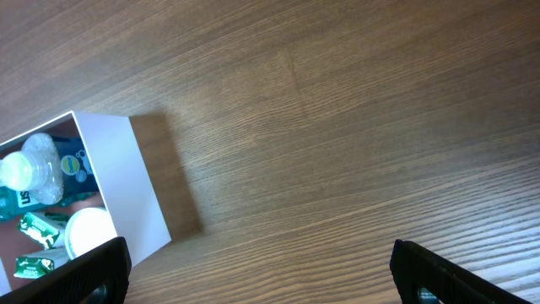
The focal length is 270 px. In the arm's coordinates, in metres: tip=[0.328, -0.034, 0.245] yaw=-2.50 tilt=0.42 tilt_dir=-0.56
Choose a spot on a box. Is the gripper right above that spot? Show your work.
Box: at (104, 131)
Where the gripper would land: (300, 171)
Error right in the picture: about -0.241 m
Error up in the picture: about 0.049 m
Picture right, in the arm's axes = (cos(yaw), sin(yaw)) = (cos(-2.50), sin(-2.50)) = (-0.801, -0.598)
Picture up, in the arm's axes = (-sin(yaw), cos(yaw)) = (0.598, -0.801)
Move = error right * picture right + error up * picture up = -0.241 * (-0.801, -0.598) + 0.049 * (0.598, -0.801) = (0.222, 0.105) m
Goal = tip + move = (0.328, -0.034) + (0.222, 0.105) = (0.550, 0.071) m
Length of the move = sqrt(0.222^2 + 0.105^2) = 0.246 m
Lined up (within 0.02 m)? 0.246 >= 0.02, so no
